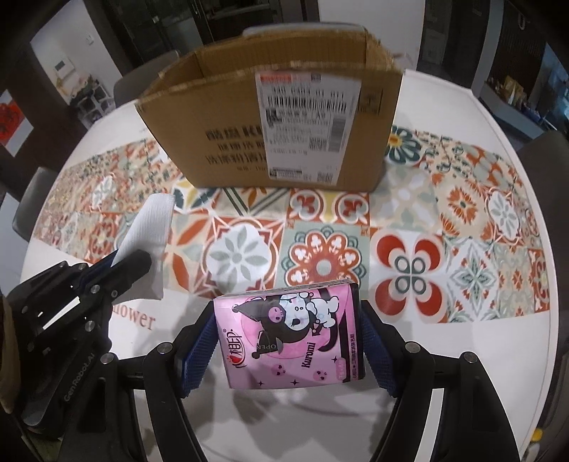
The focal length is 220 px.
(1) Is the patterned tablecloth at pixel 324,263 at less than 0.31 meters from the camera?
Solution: Yes.
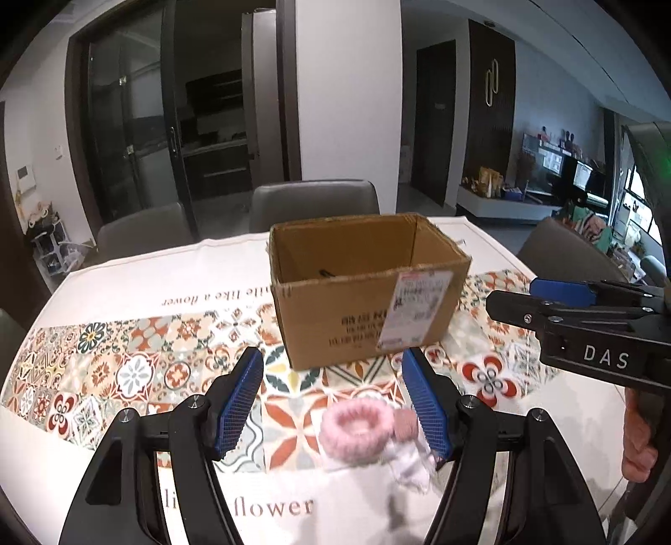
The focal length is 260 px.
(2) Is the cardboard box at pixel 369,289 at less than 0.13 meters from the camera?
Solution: No.
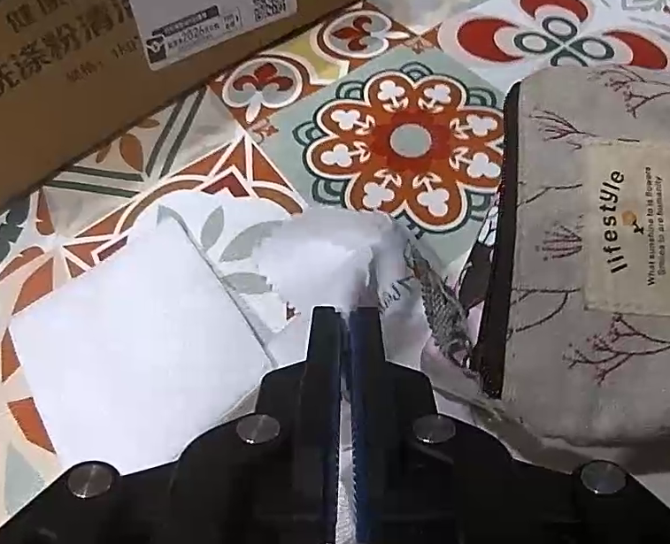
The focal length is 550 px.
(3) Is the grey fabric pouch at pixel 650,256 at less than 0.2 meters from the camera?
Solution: Yes.
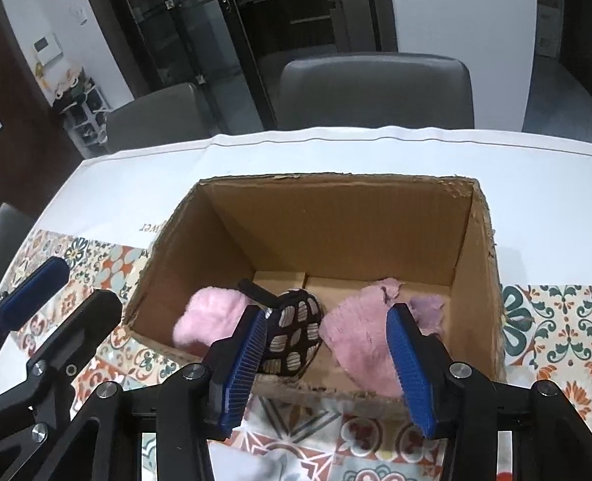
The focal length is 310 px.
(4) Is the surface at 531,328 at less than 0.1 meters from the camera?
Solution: No.
